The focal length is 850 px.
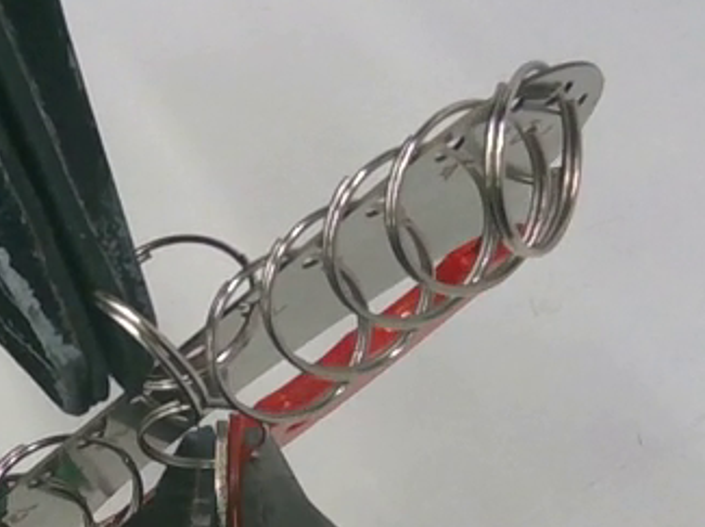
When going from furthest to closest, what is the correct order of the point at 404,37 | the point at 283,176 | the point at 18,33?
1. the point at 404,37
2. the point at 283,176
3. the point at 18,33

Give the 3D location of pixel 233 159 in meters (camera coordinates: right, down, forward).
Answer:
(-0.058, -0.050, 0.413)

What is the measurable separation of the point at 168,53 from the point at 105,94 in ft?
0.135

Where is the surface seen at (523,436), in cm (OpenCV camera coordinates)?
(6.7, 6.9, 33.9)

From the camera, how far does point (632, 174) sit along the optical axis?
40.8 cm

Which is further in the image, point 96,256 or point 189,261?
point 189,261

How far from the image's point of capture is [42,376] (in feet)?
0.326

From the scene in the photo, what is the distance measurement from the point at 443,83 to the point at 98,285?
0.362 meters

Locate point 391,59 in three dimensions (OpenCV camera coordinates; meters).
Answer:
(0.018, -0.102, 0.447)

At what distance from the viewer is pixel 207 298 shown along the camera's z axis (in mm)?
371

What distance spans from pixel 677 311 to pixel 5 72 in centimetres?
33.2

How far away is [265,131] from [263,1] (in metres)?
0.092

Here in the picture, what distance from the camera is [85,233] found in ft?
0.308

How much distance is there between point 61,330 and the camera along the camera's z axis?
0.093 m

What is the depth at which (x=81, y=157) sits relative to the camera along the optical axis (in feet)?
0.304

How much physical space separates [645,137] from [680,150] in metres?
0.016

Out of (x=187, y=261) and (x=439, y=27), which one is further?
(x=439, y=27)

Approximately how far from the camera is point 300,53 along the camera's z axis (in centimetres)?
45.1

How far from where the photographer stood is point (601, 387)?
35.0 cm

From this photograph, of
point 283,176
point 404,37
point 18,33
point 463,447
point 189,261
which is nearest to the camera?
point 18,33

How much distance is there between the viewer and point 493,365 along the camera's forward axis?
355mm

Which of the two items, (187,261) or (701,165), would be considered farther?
(701,165)

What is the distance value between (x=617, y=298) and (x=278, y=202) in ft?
0.504
